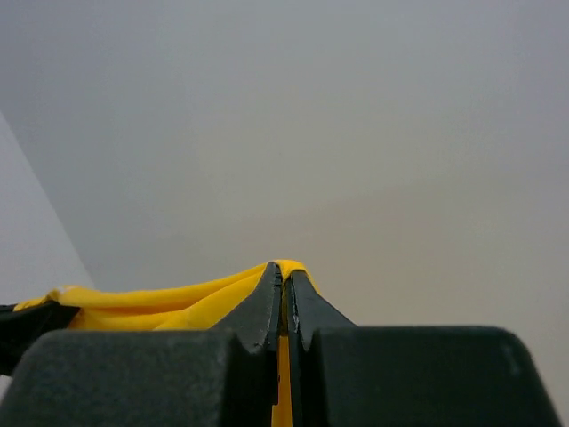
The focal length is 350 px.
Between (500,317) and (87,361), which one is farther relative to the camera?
(500,317)

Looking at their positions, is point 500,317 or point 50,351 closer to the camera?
point 50,351

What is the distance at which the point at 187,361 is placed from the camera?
3.2 cm

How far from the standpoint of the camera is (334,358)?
0.108 ft

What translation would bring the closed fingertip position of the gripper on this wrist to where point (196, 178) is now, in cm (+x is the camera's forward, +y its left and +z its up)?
(54.6, 18.2, 9.8)

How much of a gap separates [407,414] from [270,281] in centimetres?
9.1

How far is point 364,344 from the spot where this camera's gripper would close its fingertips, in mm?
116

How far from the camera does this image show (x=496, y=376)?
0.03m

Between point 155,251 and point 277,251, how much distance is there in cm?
29.5

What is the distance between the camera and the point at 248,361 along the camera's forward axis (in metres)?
0.04

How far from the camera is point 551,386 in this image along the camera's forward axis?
2.043 ft

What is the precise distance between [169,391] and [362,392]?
0.056 feet

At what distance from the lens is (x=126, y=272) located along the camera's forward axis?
32.84 inches

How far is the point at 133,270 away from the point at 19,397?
87.5 centimetres

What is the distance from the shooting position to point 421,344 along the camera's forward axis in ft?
0.11

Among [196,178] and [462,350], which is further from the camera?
[196,178]

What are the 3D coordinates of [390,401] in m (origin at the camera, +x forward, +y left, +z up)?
(0.030, -0.009, -0.016)

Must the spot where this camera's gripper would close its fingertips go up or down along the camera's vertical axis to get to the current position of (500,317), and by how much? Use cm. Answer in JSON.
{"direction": "down", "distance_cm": 15.6}

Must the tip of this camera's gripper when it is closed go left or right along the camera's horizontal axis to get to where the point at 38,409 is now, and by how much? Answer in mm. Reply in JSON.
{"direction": "left", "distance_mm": 19}

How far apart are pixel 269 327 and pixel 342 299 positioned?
0.63 metres

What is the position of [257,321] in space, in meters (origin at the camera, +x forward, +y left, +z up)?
(0.085, 0.008, -0.026)

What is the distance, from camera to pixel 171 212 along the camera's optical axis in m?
0.74

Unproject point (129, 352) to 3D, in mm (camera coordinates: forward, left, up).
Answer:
(33, 15, -13)

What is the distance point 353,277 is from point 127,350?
657mm

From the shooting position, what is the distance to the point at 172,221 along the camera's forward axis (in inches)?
29.39
